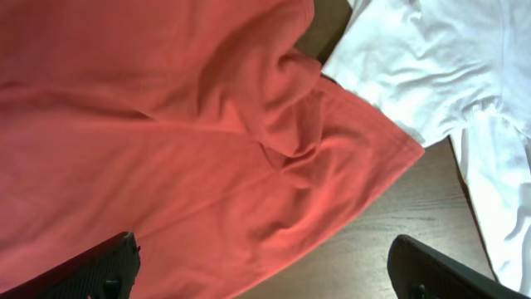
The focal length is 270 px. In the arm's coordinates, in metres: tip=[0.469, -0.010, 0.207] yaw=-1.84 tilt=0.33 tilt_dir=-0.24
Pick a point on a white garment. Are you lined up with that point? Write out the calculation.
White garment: pixel (431, 67)
Where the gripper would land: (266, 161)
Error right in the picture: about 0.174 m
Error up in the picture: about 0.103 m
Picture right, in the arm's axes = (cos(yaw), sin(yaw)) = (cos(-1.84), sin(-1.84)) = (-0.266, -0.964)
Picture up, in the arm's axes = (-sin(yaw), cos(yaw)) = (0.964, -0.266)
Move = error right * picture right + error up * picture up = 0.174 * (-0.266, -0.964) + 0.103 * (0.964, -0.266) = (0.053, -0.195) m
Goal = tip + move = (0.469, -0.010) + (0.053, -0.195) = (0.522, -0.205) m
Length of the move = sqrt(0.053^2 + (-0.195)^2) = 0.202 m
Lined up (within 0.02 m)? 0.202 >= 0.02, so no
